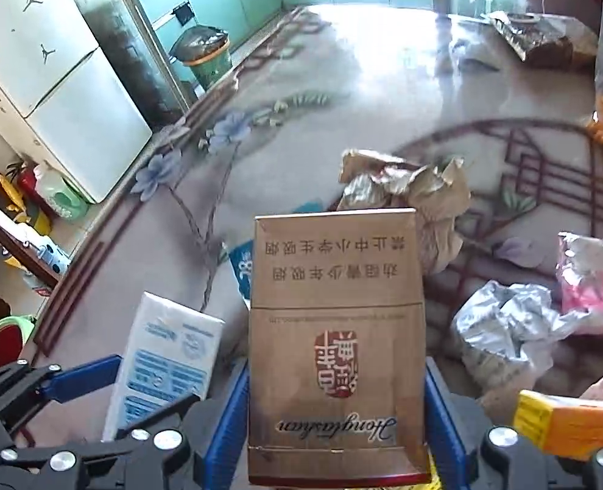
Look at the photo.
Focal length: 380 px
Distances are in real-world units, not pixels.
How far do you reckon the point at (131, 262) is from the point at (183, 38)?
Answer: 1.89 m
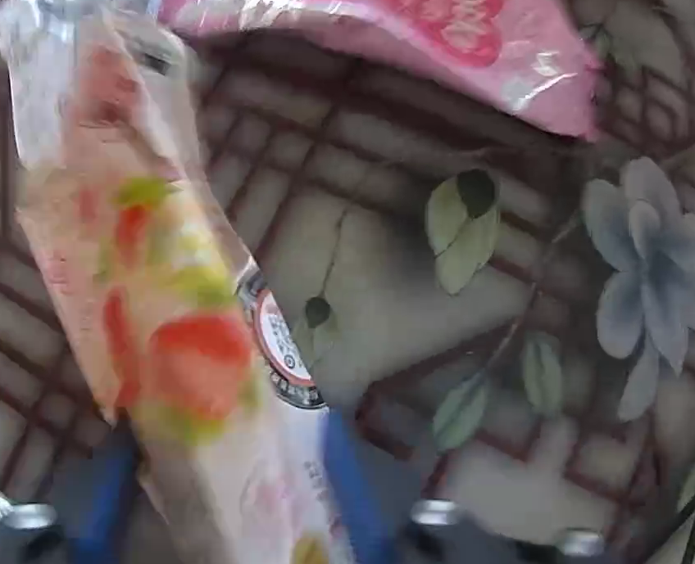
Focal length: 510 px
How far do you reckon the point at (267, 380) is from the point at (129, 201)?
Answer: 0.04 m
